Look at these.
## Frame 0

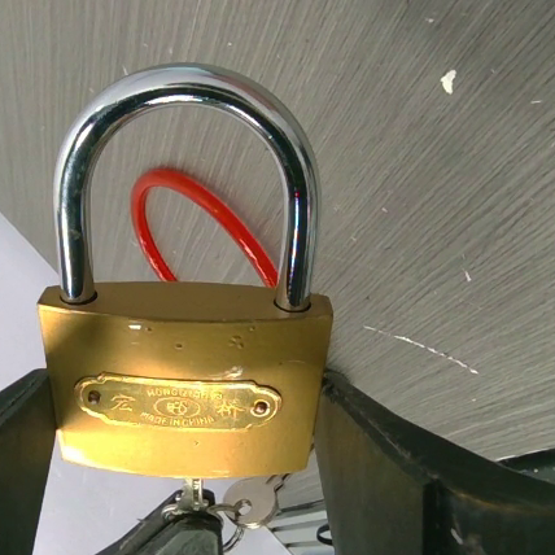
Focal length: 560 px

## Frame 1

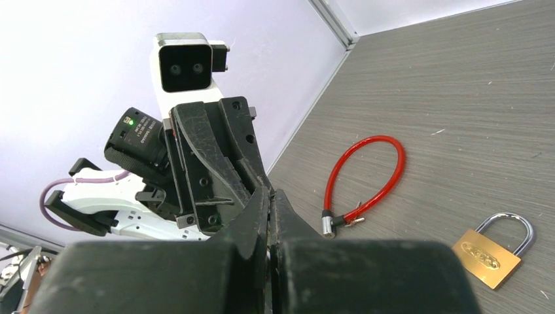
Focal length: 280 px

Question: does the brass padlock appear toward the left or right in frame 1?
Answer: Right

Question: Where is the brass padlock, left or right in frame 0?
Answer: Left

